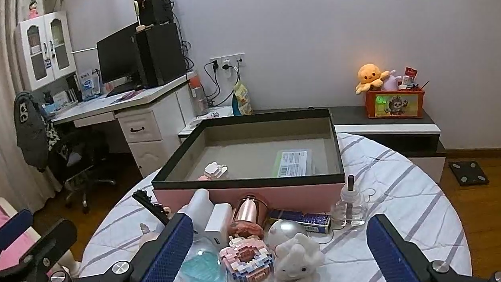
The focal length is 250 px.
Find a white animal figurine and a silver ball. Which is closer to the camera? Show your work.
White animal figurine: pixel (299, 255), depth ≈ 22.2 cm
Silver ball: pixel (284, 230), depth ≈ 25.5 cm
Compare the depths: 22.2 < 25.5
Closer to the camera: white animal figurine
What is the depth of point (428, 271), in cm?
6.5
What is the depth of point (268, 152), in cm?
48.0
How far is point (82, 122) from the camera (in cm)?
131.8
